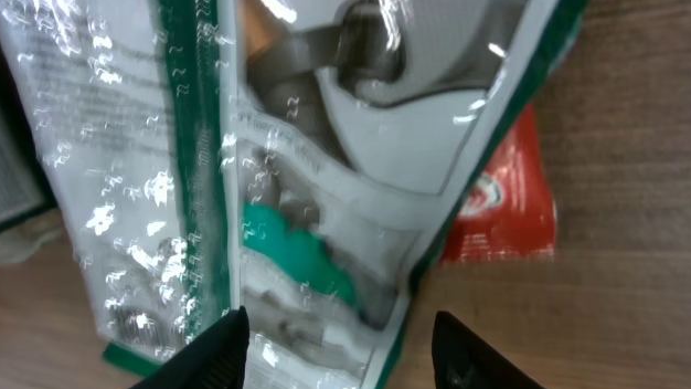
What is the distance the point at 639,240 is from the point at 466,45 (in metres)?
0.066

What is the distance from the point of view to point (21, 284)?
0.210 metres

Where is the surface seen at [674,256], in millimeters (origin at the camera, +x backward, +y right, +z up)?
(-89, 81, -15)

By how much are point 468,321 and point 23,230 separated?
16.8 cm

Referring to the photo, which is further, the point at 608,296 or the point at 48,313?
the point at 48,313

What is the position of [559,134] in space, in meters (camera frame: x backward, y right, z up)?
(-0.082, 0.049, 0.014)

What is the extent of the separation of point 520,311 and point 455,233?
0.037 metres

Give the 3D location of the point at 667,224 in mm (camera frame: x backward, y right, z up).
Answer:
(-85, 76, -7)

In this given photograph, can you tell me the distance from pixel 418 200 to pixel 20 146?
0.140 m

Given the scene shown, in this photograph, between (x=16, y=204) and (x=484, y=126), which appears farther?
(x=16, y=204)

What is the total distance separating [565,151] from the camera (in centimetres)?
8.3

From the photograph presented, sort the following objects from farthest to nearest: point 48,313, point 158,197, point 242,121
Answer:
point 48,313
point 158,197
point 242,121

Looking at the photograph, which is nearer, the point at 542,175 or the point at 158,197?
the point at 542,175

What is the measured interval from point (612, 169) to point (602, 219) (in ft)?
0.045

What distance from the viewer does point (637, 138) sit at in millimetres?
78

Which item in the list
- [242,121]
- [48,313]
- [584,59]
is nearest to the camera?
[584,59]

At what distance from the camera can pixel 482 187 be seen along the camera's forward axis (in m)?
0.090

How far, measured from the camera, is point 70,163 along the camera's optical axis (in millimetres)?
118

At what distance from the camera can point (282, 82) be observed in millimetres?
87

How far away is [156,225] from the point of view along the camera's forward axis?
125mm

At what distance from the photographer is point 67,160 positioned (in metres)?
0.118

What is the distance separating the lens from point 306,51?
3.22 inches

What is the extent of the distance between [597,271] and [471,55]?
0.069 m
